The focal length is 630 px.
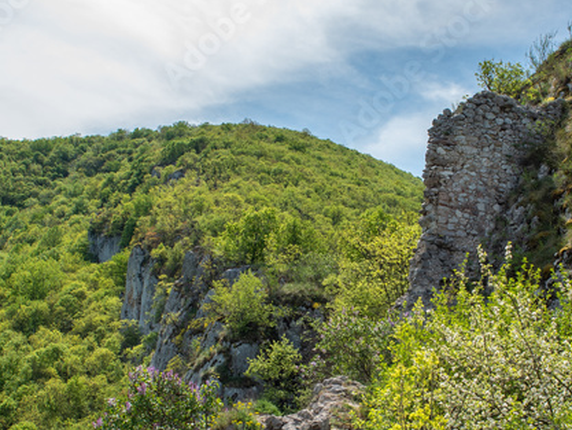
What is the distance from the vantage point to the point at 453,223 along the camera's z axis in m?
21.1

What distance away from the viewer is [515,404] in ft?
27.8

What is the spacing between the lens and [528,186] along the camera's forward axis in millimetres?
20705

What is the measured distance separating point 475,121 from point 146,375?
1435cm

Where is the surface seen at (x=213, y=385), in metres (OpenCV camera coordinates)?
(-1.55, 3.70, 13.44)

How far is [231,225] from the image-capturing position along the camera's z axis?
42032 mm

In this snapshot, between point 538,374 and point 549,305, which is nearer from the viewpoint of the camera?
point 538,374

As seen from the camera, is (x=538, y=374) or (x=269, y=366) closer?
(x=538, y=374)

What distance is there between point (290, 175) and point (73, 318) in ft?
97.2

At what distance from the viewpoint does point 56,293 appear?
78.9 m

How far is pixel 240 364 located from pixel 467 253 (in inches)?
424

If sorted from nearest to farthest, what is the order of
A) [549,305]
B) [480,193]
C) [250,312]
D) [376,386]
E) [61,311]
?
[376,386] → [549,305] → [480,193] → [250,312] → [61,311]

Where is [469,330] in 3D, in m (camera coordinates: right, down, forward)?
(3.10, 1.96, 10.33)

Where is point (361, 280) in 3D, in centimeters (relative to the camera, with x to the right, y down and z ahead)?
(320, 283, 2620)

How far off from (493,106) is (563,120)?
2.70 metres

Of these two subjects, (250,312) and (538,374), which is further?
(250,312)

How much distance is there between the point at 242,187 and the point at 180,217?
11225 millimetres

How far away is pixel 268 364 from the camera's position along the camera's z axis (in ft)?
72.7

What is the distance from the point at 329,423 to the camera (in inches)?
520

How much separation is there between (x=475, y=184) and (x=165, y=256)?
3641 cm

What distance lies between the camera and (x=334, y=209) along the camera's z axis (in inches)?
2260

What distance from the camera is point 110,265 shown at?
258 feet

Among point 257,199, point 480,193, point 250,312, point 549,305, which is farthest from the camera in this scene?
point 257,199
